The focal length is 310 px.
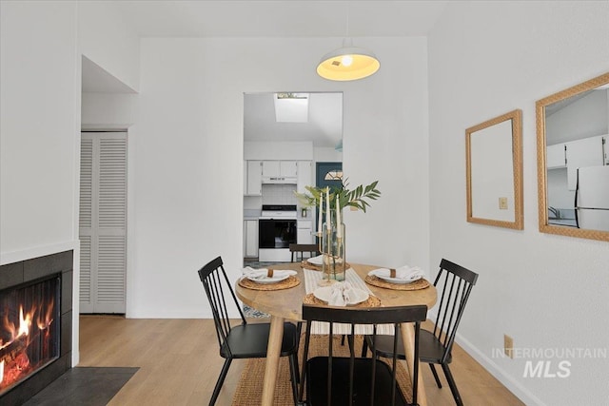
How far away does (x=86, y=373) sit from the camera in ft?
6.97

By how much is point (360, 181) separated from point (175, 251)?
2045 mm

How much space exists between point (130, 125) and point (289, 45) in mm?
1838

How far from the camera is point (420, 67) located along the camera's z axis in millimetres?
3242

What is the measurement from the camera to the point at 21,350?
6.07 ft

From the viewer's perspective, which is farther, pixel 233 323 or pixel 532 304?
pixel 233 323

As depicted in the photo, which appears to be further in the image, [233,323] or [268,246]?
[268,246]

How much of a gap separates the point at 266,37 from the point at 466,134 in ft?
7.21

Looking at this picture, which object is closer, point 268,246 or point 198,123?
point 198,123

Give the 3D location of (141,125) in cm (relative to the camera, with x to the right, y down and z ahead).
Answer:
(-168, -79, 319)

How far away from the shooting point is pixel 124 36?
290 cm

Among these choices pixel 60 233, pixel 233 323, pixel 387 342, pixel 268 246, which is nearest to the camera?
pixel 387 342

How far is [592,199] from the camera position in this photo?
1421 mm

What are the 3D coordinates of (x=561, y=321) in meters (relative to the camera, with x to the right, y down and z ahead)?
(1.30, 0.60, 1.57)

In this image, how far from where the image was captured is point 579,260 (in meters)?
1.47

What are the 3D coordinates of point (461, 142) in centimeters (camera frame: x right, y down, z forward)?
(132, -51, 261)

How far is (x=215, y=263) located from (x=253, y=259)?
4.29 meters

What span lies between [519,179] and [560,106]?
0.47 meters

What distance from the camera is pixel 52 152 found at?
201cm

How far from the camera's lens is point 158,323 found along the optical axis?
9.87 ft

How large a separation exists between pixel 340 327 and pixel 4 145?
202 centimetres

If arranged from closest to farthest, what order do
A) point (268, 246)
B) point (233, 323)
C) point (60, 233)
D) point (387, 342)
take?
point (387, 342) < point (60, 233) < point (233, 323) < point (268, 246)

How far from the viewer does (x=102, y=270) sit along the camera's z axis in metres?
3.20
